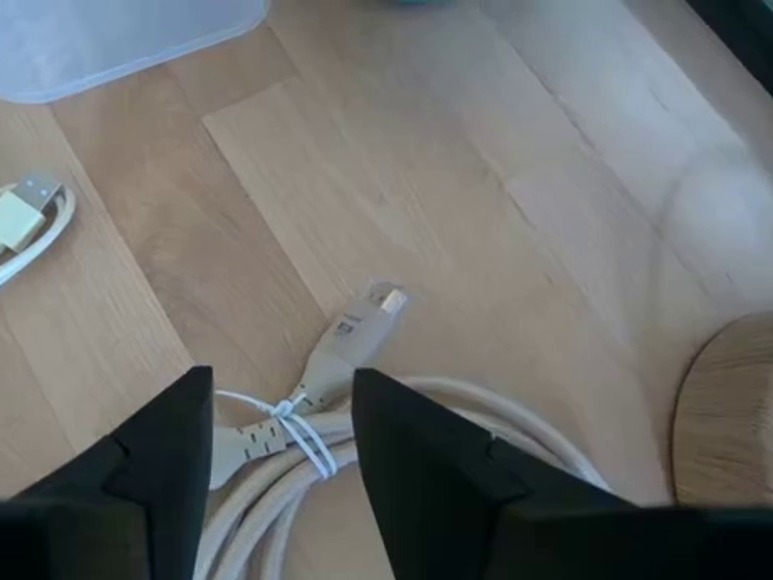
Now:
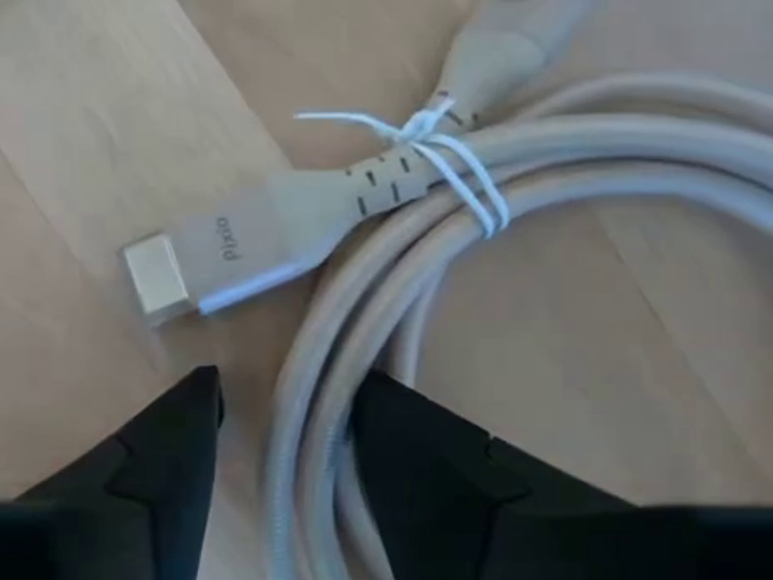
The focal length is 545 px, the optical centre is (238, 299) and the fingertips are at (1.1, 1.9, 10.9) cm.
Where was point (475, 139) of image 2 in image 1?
[315, 419]
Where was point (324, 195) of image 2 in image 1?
[226, 443]
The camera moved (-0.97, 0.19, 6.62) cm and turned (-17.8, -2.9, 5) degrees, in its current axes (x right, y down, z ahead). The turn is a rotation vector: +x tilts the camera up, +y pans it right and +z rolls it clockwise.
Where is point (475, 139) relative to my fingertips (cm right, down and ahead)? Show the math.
Match in image 1: (315, 419)
Lens distortion: small
Corrected for the turn = (315, 419) rotated by (17.8, 2.9, -5) degrees = (345, 240)
Parallax in x = 345 − 475 = -130 px
Pixels from centre = 345 − 238 = 107 px
Depth = (focal length × move right − pixels from centre × move ahead) ÷ parallax = (545 × (-0.97) − 107 × 6.62) ÷ (-130) = (-528.65 − 708.34) ÷ (-130) = -1236.99 ÷ (-130) = 9.5 cm
Right of the camera = (x − centre x) × depth ÷ focal length = (475 − 238) × 9.5 ÷ 545 = 4.1 cm
Down from the camera = (y − centre y) × depth ÷ focal length = (139 − 299) × 9.5 ÷ 545 = -2.8 cm
Offset = (right, down, depth) − fingertips = (4.1, -2.8, 9.5) − (1.1, 1.9, 10.9) = (3.0, -4.7, -1.4) cm
Would the fingertips close on that exact spot? no
